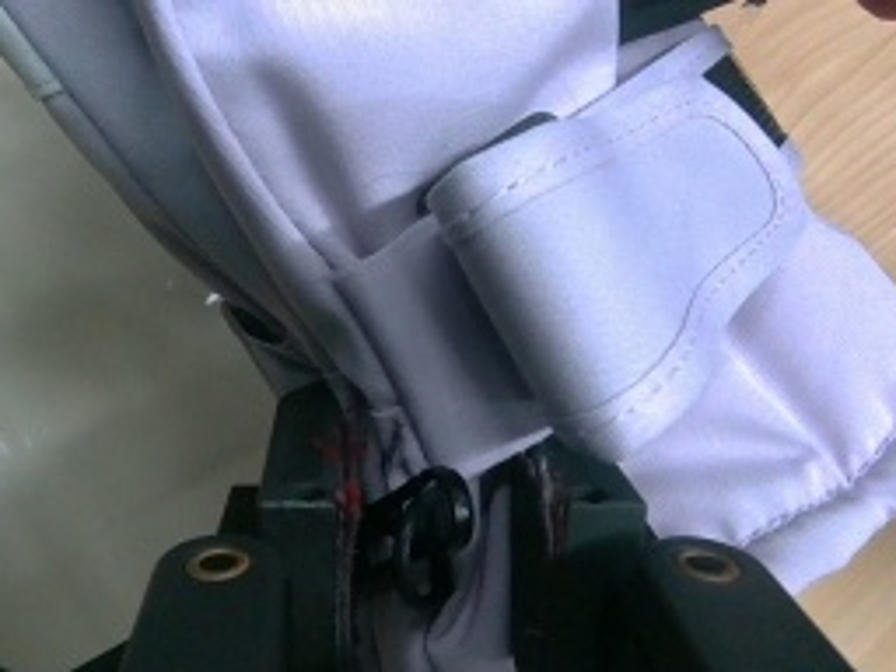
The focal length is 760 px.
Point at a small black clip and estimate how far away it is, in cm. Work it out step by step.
Position in the image: (418, 526)
Opposite edges: (399, 593), (431, 471)
Apparent span = sqrt((431 - 399)**2 + (593 - 471)**2) = 126 px
Physical span ~ 1.5 cm
Distance = focal length * physical span / apparent span = 760 * 1.5 / 126 = 9.0 cm
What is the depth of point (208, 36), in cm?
7.4
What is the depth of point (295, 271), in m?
0.08
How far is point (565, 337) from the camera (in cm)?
7.6
